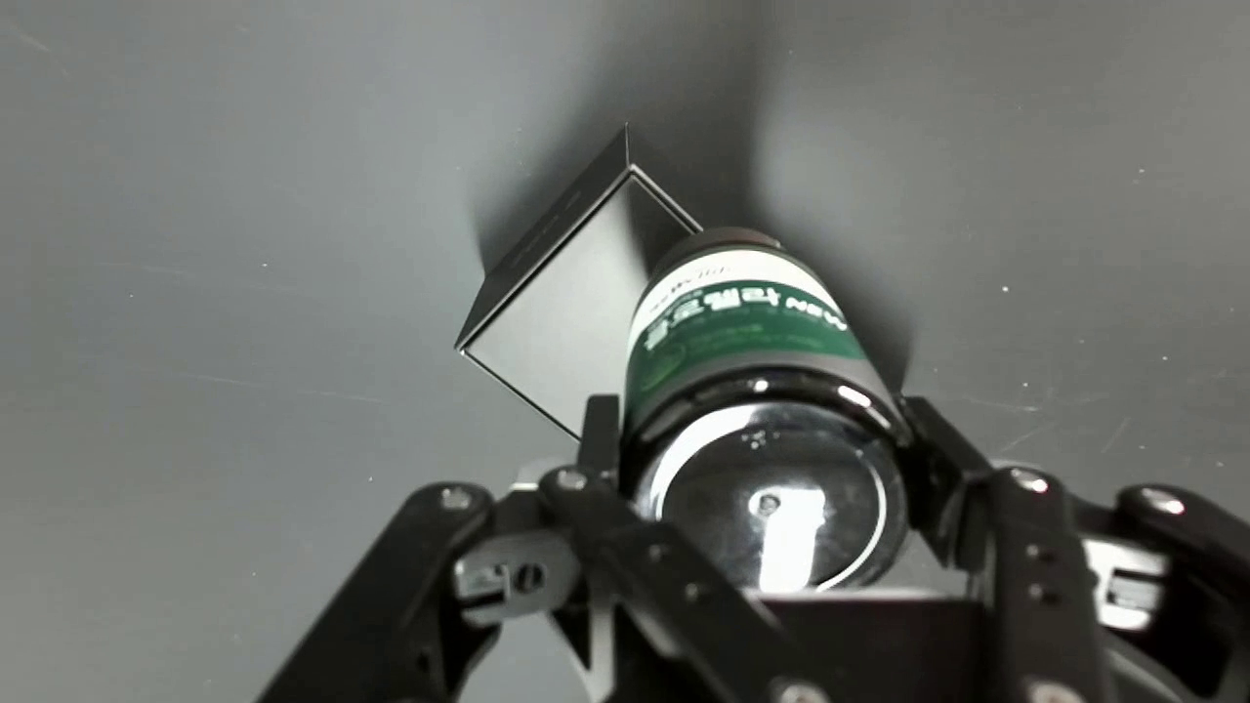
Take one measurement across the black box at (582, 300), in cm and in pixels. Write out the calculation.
Real span ≈ 10.3 cm
Endpoints: (506, 385), (675, 200)
Span in pixels = √((675 − 506)² + (385 − 200)²) = 251 px
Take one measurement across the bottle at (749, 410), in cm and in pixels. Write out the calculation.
Real span ≈ 5.5 cm
Endpoints: (625, 410), (896, 410)
Span in pixels = 896 − 625 = 271 px
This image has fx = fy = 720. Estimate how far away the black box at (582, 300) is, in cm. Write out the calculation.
Distance from the camera = focal length × real span ÷ span in pixels = 720 × 10.3 ÷ 251 = 29.5 cm
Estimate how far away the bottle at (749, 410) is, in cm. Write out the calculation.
Distance from the camera = focal length × real span ÷ span in pixels = 720 × 5.5 ÷ 271 = 14.6 cm
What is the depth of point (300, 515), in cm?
42.5
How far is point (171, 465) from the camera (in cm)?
40.6
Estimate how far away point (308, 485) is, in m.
0.41
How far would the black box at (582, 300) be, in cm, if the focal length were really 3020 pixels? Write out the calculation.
Distance from the camera = focal length × real span ÷ span in pixels = 3020 × 10.3 ÷ 251 = 123.9 cm
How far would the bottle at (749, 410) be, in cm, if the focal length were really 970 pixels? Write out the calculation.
Distance from the camera = focal length × real span ÷ span in pixels = 970 × 5.5 ÷ 271 = 19.7 cm
